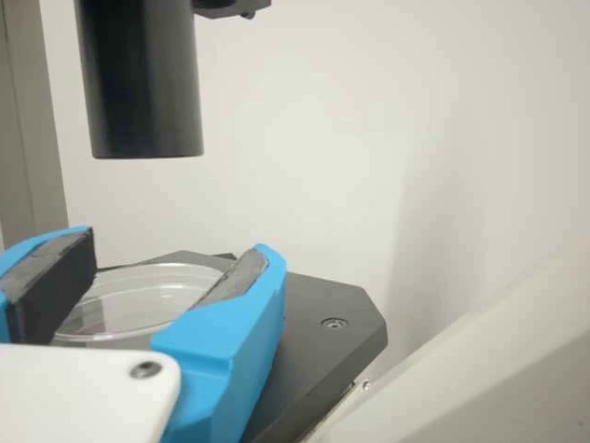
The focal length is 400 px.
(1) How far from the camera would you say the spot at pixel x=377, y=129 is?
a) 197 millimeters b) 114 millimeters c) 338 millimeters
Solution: c
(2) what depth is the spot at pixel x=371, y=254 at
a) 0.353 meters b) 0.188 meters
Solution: a
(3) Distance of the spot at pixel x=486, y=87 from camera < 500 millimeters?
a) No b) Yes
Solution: b
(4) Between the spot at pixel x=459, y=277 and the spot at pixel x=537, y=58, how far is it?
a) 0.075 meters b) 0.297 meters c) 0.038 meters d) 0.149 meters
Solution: d
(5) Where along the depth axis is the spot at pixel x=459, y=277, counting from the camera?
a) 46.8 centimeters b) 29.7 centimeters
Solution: b
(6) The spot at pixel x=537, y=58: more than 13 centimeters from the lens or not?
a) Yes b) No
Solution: a
